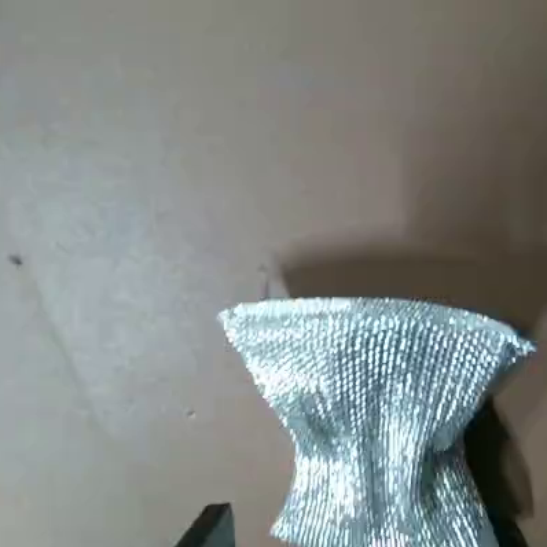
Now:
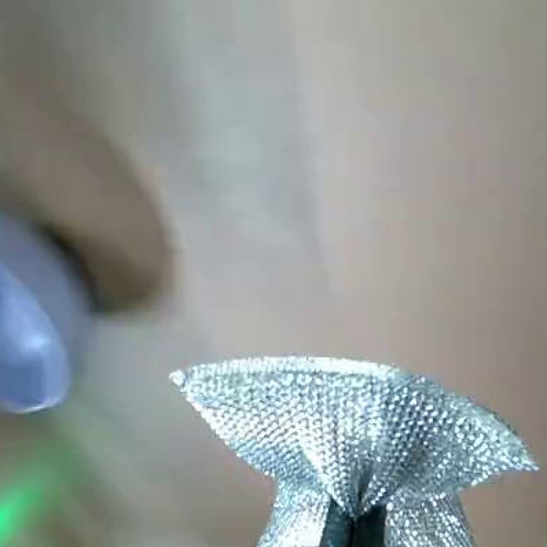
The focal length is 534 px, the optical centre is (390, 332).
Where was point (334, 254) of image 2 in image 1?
out of view
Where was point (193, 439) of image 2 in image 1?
out of view
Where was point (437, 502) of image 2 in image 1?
moved
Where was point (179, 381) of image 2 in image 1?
moved
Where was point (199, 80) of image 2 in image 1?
out of view
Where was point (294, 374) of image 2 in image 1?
moved
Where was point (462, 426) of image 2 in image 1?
moved
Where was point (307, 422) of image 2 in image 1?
moved
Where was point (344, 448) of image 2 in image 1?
moved
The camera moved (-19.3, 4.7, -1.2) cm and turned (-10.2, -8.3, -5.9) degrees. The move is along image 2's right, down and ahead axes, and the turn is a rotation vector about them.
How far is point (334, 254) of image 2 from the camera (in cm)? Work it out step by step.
In image 1: out of view, so can't triangulate
Estimated depth: about 29.5 cm
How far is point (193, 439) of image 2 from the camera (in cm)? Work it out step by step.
In image 1: out of view, so can't triangulate
Estimated depth: about 43.9 cm
